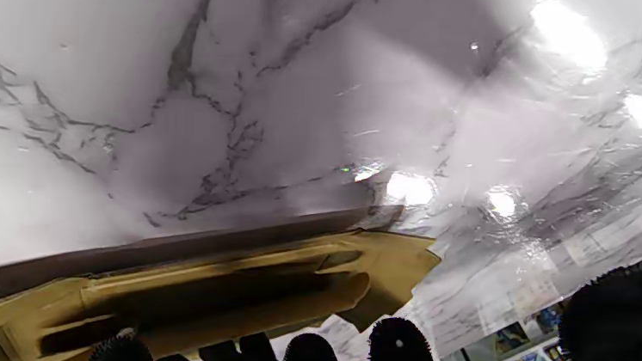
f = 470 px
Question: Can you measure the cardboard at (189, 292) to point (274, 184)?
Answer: 0.067m

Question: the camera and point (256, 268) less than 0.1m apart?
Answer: no

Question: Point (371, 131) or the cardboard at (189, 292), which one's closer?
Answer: point (371, 131)

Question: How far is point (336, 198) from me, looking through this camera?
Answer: 0.190m

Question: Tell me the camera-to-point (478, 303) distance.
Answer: 0.521m

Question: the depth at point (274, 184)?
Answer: 0.164m

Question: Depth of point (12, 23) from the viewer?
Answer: 0.088m

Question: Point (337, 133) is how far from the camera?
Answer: 0.153m

